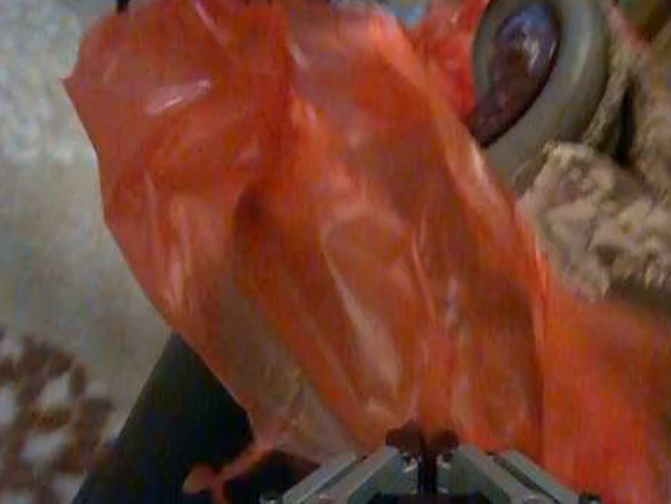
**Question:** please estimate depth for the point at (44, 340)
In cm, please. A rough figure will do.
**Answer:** 47

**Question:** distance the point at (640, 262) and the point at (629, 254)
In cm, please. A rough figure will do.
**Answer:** 2

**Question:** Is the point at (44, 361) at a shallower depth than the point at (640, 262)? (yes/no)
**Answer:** yes

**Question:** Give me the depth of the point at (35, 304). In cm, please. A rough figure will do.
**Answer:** 49

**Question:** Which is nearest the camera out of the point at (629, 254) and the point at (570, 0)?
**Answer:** point at (629, 254)

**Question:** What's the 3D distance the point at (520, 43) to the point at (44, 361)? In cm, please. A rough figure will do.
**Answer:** 85

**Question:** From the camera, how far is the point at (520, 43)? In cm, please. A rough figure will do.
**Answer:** 90

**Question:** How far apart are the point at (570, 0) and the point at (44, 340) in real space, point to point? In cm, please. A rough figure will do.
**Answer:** 90

